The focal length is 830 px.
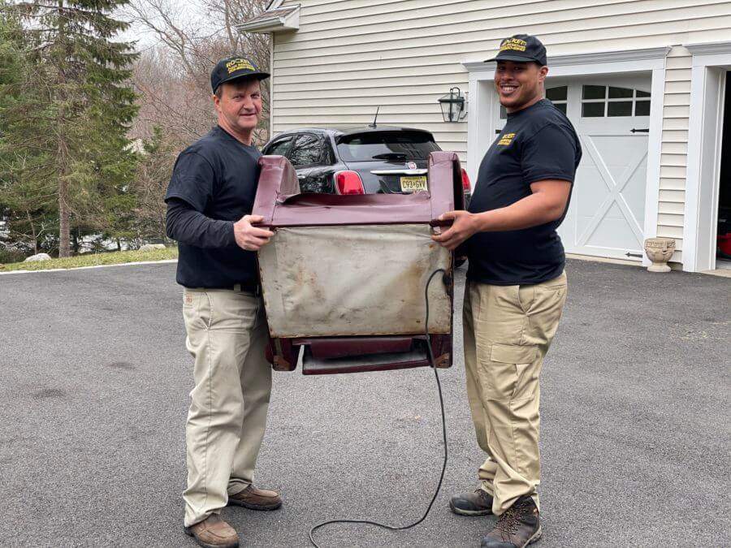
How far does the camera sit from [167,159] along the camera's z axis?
2944 cm

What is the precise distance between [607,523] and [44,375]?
409 cm

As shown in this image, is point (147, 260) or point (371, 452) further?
point (147, 260)

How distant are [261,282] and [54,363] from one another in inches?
148

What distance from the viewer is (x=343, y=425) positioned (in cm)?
474

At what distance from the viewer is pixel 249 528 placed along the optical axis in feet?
11.4

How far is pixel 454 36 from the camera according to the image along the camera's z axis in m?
12.4

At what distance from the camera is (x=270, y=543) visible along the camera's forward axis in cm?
334

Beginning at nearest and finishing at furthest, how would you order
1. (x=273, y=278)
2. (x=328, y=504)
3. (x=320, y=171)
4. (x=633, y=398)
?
(x=273, y=278) < (x=328, y=504) < (x=633, y=398) < (x=320, y=171)

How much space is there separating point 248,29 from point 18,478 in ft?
40.5

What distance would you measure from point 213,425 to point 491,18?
386 inches

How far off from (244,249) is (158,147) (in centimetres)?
2809

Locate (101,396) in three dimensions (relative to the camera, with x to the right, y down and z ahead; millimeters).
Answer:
(-1704, 793, 5387)

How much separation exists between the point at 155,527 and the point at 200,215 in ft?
4.42

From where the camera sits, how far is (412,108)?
1323cm

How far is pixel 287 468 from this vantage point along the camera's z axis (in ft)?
13.5

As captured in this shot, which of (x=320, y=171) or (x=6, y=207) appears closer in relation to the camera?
(x=320, y=171)

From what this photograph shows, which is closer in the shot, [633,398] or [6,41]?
[633,398]

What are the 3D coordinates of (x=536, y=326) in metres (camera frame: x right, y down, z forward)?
(0.67, 0.21, 3.28)

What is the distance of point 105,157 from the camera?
26.8 m

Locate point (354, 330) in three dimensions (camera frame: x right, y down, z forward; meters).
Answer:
(-0.04, 0.21, 3.08)

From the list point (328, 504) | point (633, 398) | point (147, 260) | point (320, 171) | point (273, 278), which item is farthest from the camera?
point (147, 260)

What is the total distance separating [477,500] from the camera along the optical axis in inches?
141
